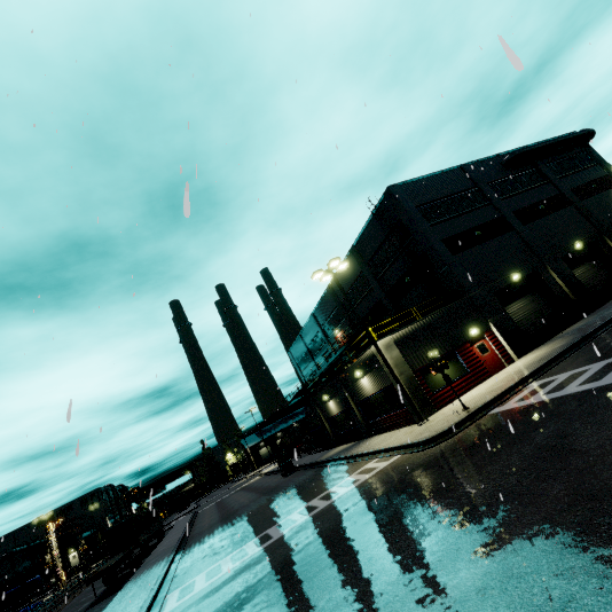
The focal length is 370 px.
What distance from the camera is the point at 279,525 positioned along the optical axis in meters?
16.2

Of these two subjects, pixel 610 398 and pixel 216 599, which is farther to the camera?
pixel 216 599

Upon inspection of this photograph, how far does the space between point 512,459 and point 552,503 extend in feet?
9.73

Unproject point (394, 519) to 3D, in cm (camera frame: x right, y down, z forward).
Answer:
(217, 522, 942)

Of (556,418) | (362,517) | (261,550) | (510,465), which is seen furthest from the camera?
(261,550)

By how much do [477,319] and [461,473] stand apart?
1658 centimetres

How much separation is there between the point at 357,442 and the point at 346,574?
2088 centimetres

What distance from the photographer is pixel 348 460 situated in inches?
915

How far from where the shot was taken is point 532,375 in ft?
55.4

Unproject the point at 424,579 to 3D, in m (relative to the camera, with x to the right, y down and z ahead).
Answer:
(1.88, 4.33, 6.17)

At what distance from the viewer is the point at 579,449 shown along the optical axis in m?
7.61

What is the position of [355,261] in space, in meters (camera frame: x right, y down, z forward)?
(4.84, -4.41, 35.67)

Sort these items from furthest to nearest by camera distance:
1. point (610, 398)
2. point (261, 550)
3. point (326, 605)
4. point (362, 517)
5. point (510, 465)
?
point (261, 550) > point (362, 517) > point (610, 398) > point (510, 465) > point (326, 605)

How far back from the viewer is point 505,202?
1194 inches

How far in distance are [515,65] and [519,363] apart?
23.6m

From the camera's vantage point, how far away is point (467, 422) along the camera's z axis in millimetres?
15218

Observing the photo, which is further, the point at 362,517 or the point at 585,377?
the point at 585,377

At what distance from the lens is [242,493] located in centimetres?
4639

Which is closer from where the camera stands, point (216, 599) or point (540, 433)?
point (540, 433)

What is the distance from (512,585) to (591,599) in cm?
104

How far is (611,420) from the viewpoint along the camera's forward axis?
815 cm

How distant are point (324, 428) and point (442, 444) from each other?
22485 millimetres

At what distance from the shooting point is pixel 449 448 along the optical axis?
516 inches
